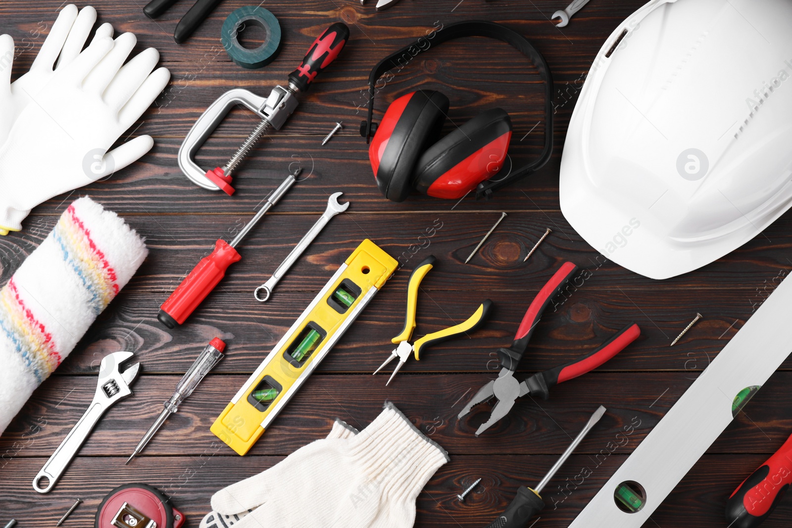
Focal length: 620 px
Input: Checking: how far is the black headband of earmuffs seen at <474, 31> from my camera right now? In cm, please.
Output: About 61.2 centimeters.
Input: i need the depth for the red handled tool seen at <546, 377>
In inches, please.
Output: Depth: 21.7 inches.
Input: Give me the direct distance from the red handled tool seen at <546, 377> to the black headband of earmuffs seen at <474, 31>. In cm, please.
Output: I get 33.8 centimeters.
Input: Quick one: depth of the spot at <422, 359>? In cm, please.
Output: That's 58.6 centimeters.
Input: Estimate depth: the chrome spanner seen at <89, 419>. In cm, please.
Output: 57.7 centimeters.
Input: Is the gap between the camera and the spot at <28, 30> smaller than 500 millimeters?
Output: no
